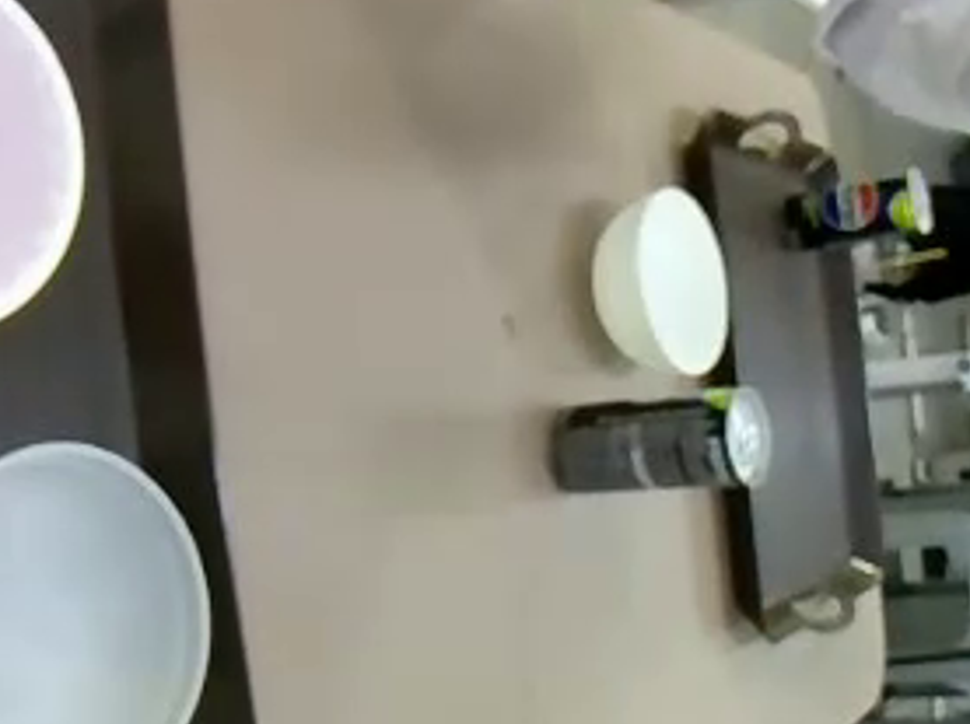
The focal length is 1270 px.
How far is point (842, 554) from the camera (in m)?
1.093
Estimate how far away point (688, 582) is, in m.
0.849
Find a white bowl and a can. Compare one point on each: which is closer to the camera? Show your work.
White bowl: pixel (660, 271), depth ~ 72.8 cm
Can: pixel (705, 438), depth ~ 64.6 cm
Depths: 64.6 < 72.8
Closer: can
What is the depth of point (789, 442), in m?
1.000
